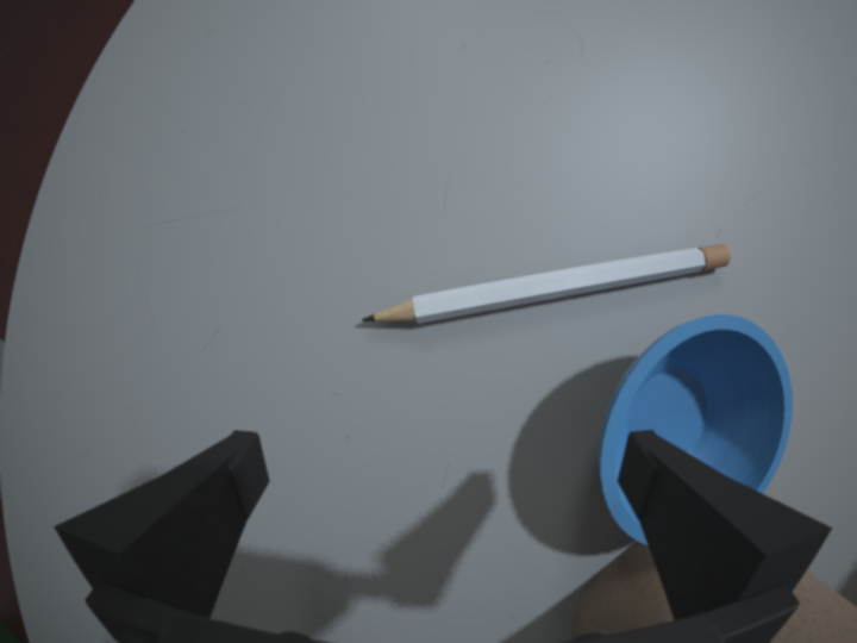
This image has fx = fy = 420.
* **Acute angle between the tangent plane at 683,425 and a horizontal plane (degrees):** 0
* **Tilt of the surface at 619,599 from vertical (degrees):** 3
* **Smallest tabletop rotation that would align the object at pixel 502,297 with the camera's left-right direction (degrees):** 11
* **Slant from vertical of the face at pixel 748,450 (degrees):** 29
